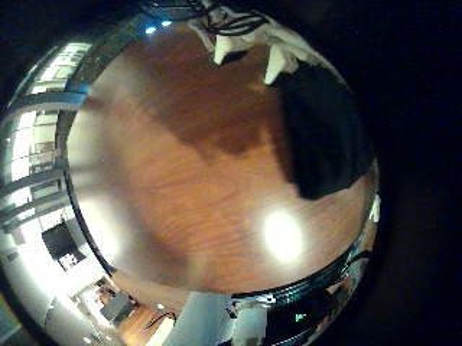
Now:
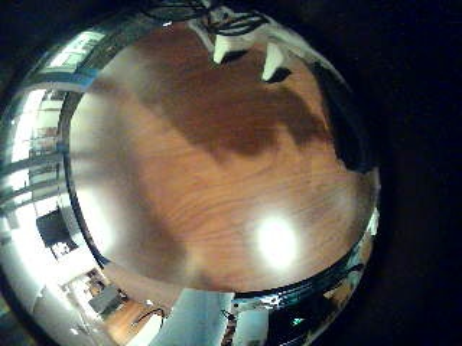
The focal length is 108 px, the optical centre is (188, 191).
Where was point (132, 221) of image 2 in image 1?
[136, 229]
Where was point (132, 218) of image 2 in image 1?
[135, 227]
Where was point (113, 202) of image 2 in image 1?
[116, 212]
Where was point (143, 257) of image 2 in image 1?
[150, 263]
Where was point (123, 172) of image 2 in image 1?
[123, 183]
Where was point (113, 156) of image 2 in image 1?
[112, 168]
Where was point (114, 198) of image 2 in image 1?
[117, 208]
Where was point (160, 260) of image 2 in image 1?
[167, 265]
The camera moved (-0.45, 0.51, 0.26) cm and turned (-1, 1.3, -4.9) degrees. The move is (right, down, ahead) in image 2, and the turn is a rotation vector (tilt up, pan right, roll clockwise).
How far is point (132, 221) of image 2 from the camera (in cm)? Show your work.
Match in image 1: (136, 229)
Lens distortion: too large to triangulate
Depth by eye ≈ 16.7 cm
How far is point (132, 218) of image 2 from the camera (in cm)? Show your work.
Match in image 1: (135, 227)
Lens distortion: too large to triangulate
Depth by eye ≈ 16.5 cm
